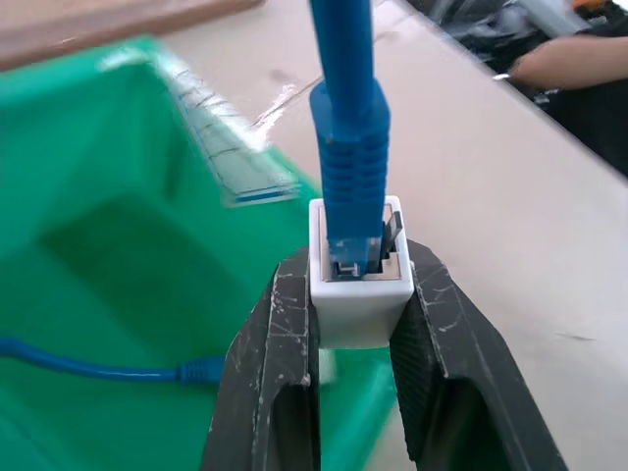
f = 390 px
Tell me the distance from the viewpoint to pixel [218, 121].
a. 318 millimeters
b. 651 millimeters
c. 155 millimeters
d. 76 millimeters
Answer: c. 155 millimeters
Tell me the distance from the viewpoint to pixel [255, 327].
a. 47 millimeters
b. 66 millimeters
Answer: b. 66 millimeters
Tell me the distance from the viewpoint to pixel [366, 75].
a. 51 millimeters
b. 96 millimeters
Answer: a. 51 millimeters
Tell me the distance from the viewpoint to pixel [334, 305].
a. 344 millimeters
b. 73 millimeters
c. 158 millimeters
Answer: b. 73 millimeters
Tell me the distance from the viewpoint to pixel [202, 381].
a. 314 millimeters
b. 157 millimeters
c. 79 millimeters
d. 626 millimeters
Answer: b. 157 millimeters
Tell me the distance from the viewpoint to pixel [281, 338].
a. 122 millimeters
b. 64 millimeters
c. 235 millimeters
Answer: b. 64 millimeters
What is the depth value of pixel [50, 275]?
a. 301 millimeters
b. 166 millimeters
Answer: b. 166 millimeters
